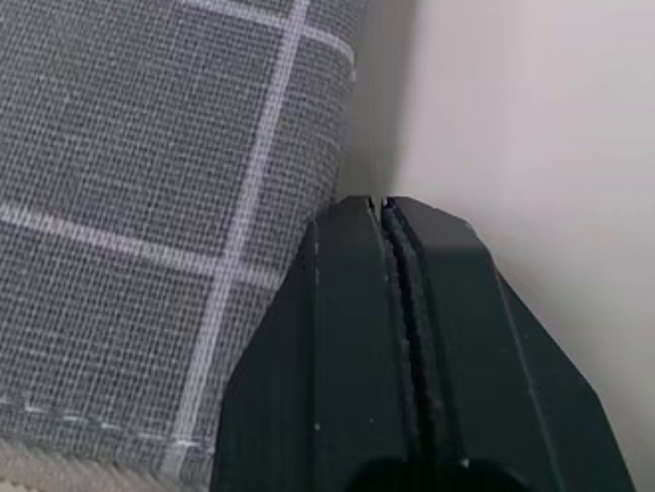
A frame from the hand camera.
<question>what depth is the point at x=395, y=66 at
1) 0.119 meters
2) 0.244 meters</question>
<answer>1)</answer>
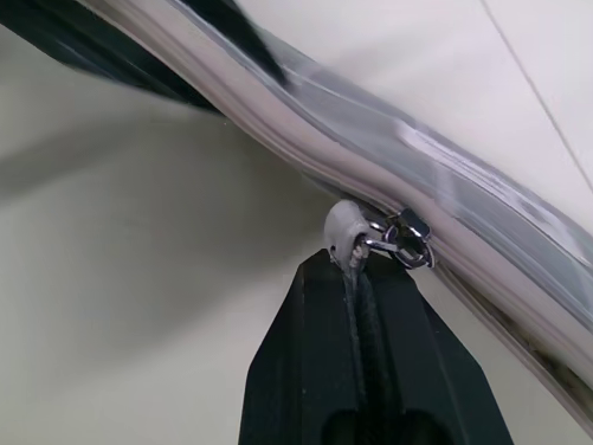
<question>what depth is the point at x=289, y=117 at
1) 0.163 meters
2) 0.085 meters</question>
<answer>2)</answer>
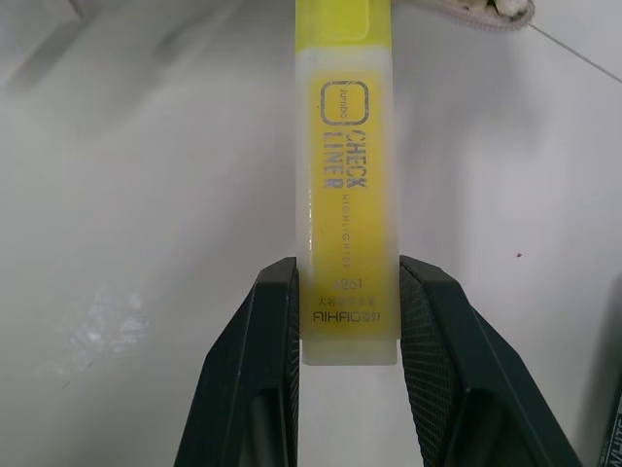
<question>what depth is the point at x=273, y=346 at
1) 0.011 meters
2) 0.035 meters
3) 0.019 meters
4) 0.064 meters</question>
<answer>4)</answer>
